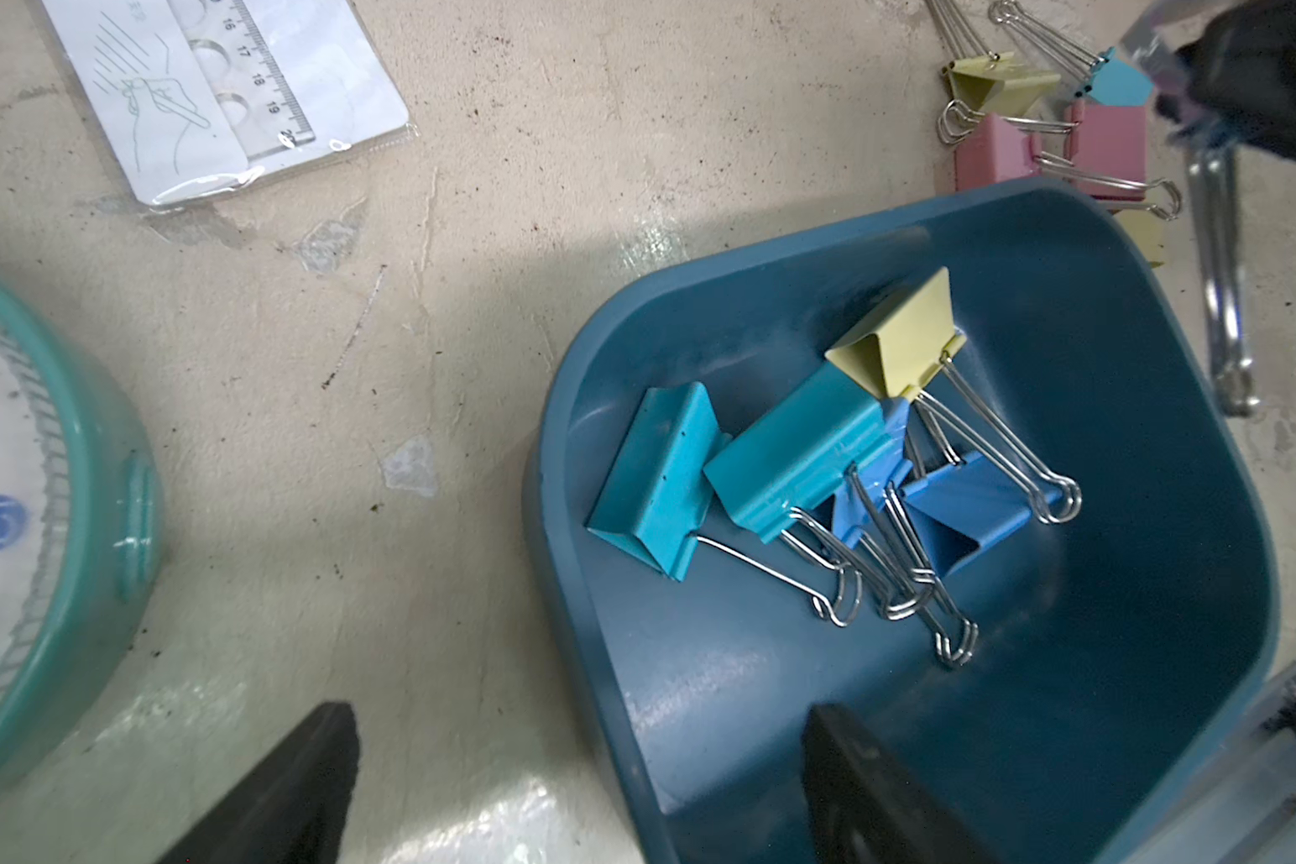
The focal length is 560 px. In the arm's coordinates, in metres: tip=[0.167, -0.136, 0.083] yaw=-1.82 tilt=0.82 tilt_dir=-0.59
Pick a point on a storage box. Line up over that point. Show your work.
Storage box: at (1167, 620)
Going straight down, the gripper lands at: (513, 678)
Error right in the picture ~ 0.237 m
Error up in the picture ~ 0.012 m
Picture right, in the arm's axes = (cos(yaw), sin(yaw)) = (cos(-1.82), sin(-1.82)) = (-0.247, -0.969)
Picture up, in the arm's axes = (-sin(yaw), cos(yaw)) = (0.969, -0.247)
Move = error right * picture right + error up * picture up = 0.237 * (-0.247, -0.969) + 0.012 * (0.969, -0.247) = (-0.047, -0.233) m
New position = tip + move = (0.167, -0.136) + (-0.047, -0.233) = (0.120, -0.369) m
Length of the move = sqrt((-0.047)**2 + (-0.233)**2) = 0.238 m
Lined up before moving (within 0.02 m)? 0.238 >= 0.02, so no
